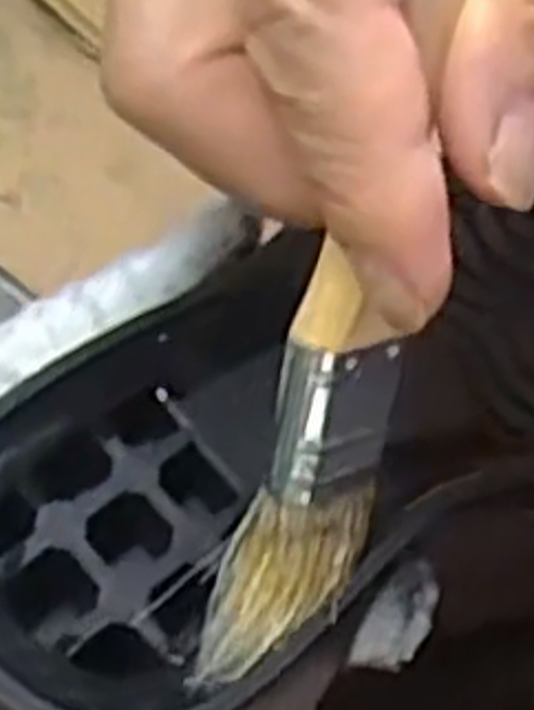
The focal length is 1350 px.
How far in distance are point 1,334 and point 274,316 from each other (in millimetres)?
49

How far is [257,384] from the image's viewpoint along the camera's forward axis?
234mm

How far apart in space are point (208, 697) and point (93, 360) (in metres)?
0.06

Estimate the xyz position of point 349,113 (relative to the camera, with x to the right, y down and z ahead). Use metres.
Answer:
(0.010, -0.030, 0.171)

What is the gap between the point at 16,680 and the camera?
0.19 m

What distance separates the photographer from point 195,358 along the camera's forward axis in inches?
9.08

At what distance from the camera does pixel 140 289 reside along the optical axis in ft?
0.80

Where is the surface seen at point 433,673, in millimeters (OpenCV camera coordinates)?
(43, 84, 356)

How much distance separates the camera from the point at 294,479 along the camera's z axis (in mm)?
200

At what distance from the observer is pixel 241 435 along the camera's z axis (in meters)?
0.23

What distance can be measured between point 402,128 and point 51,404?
0.246 feet

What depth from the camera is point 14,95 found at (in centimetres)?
39.8

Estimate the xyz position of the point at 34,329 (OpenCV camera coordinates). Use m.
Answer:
(-0.042, -0.005, 0.238)

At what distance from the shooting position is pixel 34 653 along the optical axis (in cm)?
19.3

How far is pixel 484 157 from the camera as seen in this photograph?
18.6cm
